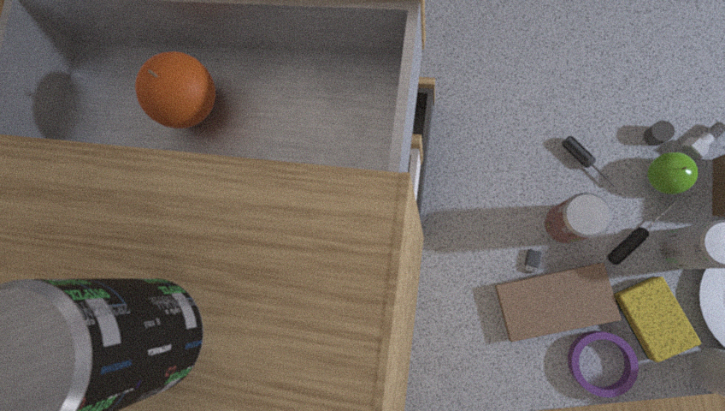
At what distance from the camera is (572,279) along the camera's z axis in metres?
0.74

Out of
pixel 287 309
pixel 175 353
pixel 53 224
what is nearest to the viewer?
pixel 175 353

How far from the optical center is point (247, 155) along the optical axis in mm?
428

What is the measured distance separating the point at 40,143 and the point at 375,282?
27.3cm

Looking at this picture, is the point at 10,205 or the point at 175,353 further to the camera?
the point at 10,205

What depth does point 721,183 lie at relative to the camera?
2.397 ft

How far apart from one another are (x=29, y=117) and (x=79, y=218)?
0.559 ft

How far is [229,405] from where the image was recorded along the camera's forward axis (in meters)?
0.29

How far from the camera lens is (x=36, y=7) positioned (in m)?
0.42

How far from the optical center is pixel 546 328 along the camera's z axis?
73.8 cm

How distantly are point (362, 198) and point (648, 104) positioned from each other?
0.71 metres

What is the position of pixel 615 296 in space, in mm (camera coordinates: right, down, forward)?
(407, 147, 741)

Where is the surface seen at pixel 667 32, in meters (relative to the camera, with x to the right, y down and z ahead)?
(0.531, -0.301, 0.802)

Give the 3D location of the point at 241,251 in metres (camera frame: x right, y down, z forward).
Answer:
(-0.081, 0.031, 0.310)

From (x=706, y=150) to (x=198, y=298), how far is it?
804mm

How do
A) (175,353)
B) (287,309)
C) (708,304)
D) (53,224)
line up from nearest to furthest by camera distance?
(175,353) → (287,309) → (53,224) → (708,304)

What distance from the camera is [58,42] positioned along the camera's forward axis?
0.45 metres

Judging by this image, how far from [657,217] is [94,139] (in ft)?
2.64

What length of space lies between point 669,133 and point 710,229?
7.42 inches

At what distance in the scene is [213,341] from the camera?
303 mm

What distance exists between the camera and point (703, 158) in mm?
762
